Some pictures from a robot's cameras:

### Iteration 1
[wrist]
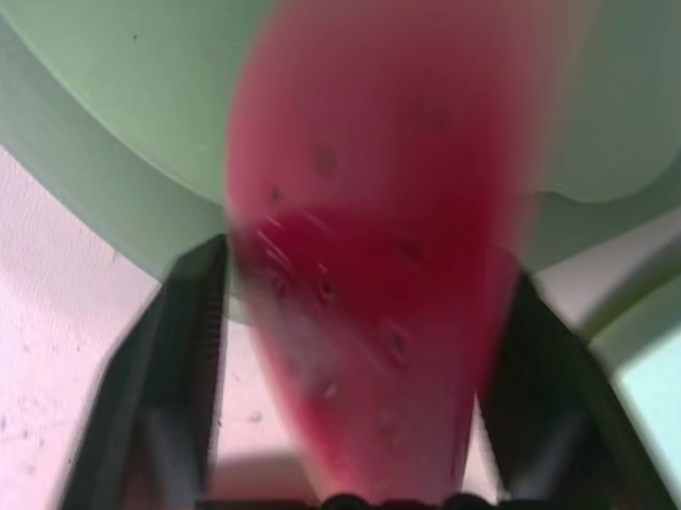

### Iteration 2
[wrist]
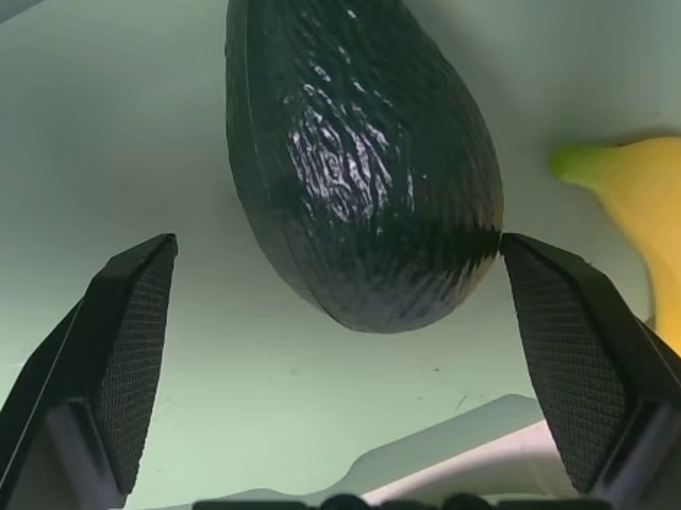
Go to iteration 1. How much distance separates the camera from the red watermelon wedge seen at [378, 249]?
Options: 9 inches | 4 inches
4 inches

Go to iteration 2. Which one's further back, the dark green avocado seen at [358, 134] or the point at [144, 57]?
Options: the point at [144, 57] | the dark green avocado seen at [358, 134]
the point at [144, 57]


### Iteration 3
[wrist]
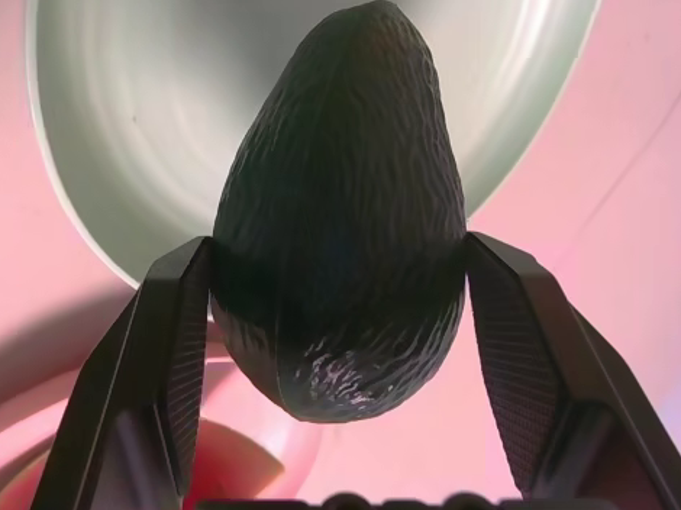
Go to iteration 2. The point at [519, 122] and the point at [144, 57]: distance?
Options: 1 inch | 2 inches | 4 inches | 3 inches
4 inches

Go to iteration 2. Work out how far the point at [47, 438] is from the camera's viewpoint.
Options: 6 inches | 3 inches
3 inches

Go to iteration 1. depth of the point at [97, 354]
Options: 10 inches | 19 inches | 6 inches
6 inches

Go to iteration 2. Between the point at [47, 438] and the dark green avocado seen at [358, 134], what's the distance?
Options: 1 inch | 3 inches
3 inches

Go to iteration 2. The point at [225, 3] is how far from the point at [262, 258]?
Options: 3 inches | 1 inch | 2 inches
3 inches

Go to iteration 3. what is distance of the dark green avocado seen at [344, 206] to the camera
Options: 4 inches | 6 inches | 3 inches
4 inches

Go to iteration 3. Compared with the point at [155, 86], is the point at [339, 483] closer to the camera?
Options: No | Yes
No

